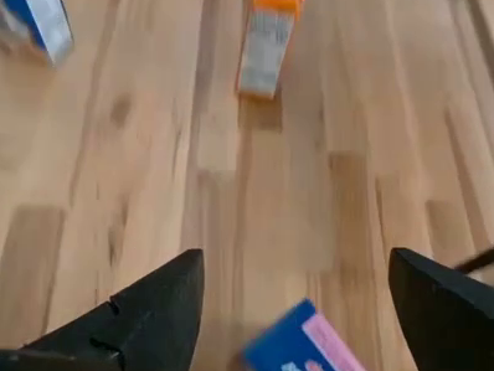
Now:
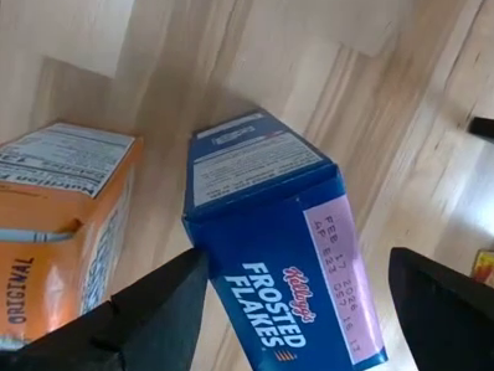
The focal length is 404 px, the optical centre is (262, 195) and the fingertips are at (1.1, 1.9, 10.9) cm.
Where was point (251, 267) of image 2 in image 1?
[287, 368]
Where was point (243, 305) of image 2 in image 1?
out of view
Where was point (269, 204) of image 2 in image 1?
[284, 330]
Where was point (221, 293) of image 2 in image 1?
out of view
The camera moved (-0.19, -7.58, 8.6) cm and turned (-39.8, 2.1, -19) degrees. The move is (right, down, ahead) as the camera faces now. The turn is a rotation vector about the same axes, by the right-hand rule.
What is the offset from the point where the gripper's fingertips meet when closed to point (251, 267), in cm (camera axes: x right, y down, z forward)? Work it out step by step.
In image 1: (287, 368)
Lens distortion: small
Corrected for the turn = (287, 368) rotated by (39.8, -2.1, 19) degrees = (263, 76)
Shift in y = 76 - 267 = -191 px
Pixels from centre = 76 - 195 = -119 px
Depth = (focal length * move down - pixels from centre * move ahead) / shift = (404 * (-7.58) - (-119) * 8.6) / (-191) = (-3062.32 - (-1023.4)) / (-191) = -2038.92 / (-191) = 10.7 cm
Right of the camera = (x - centre x) * depth / focal length = (251 - 262) * 10.7 / 404 = -0.3 cm
Down from the camera = (y - centre y) * depth / focal length = (267 - 195) * 10.7 / 404 = 1.9 cm
Offset = (right, down, depth) - fingertips = (-0.3, 1.9, 10.7) - (1.1, 1.9, 10.9) = (-1.4, 0.0, -0.2) cm
Between the fingers? yes
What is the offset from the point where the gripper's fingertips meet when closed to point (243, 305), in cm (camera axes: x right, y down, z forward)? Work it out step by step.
In image 1: out of view, so can't triangulate
Depth ~ 11.7 cm
Right of the camera = (x - centre x) * depth / focal length = (243 - 262) * 11.7 / 404 = -0.6 cm
Down from the camera = (y - centre y) * depth / focal length = (305 - 195) * 11.7 / 404 = 3.2 cm
Offset = (right, down, depth) - fingertips = (-0.6, 3.2, 11.7) - (1.1, 1.9, 10.9) = (-1.7, 1.3, 0.8) cm
Between the fingers? maybe
